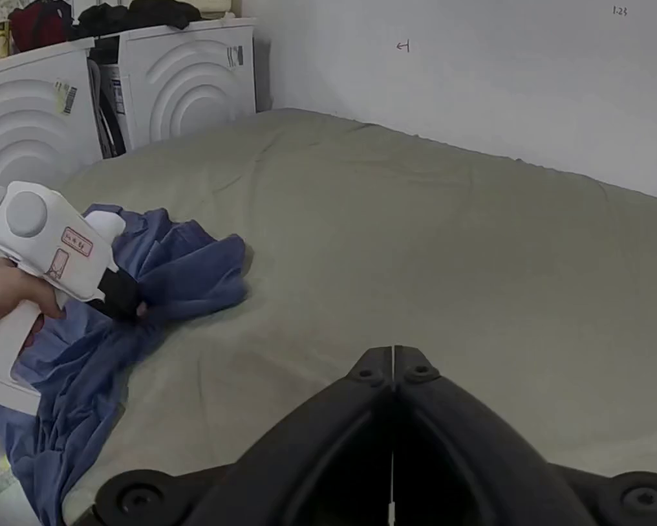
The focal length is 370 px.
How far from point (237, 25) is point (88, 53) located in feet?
1.903

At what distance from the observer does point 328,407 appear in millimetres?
83

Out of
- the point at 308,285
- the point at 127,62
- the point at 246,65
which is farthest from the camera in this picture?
the point at 246,65

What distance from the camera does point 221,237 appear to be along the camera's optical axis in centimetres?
58.9

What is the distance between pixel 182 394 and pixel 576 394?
0.415 m

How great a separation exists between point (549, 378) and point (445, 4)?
3.404 ft

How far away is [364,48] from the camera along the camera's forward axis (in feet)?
3.615

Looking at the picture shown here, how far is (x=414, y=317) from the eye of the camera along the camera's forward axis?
439 mm

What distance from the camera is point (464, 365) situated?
375mm

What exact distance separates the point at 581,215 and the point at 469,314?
0.425 meters

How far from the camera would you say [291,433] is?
0.075m

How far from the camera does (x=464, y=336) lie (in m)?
0.410

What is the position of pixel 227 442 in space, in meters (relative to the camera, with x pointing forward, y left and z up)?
(0.321, 0.098, -0.171)

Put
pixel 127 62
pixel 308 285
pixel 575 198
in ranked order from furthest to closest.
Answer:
pixel 127 62 → pixel 575 198 → pixel 308 285

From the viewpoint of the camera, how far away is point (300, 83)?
1348 mm

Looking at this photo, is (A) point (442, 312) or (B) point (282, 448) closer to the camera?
(B) point (282, 448)

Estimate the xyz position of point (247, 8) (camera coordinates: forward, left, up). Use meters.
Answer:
(1.333, 0.402, 1.084)

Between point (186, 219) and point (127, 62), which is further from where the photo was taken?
point (127, 62)

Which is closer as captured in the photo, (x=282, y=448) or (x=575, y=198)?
(x=282, y=448)

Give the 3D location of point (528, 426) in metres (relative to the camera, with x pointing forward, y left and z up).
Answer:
(0.305, -0.185, -0.170)

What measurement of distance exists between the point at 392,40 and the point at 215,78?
64.5 cm

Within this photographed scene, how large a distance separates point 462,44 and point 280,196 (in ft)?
2.392

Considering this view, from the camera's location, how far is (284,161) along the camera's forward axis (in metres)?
0.849
